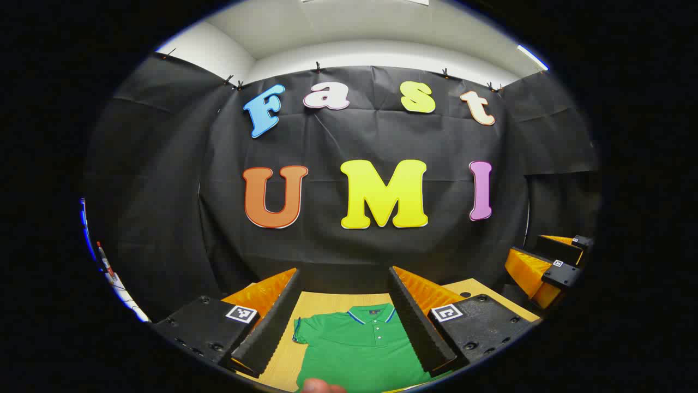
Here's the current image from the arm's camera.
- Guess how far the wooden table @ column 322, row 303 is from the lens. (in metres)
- Close to 0.539 m.
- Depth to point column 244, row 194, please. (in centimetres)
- The depth is 66.2 cm.
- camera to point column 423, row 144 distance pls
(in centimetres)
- It's about 63.9 cm away.
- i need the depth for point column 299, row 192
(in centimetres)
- It's roughly 64.9 cm from the lens.
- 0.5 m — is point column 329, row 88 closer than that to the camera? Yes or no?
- No
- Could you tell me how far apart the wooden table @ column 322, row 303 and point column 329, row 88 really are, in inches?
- Around 41.8 in, point to point.
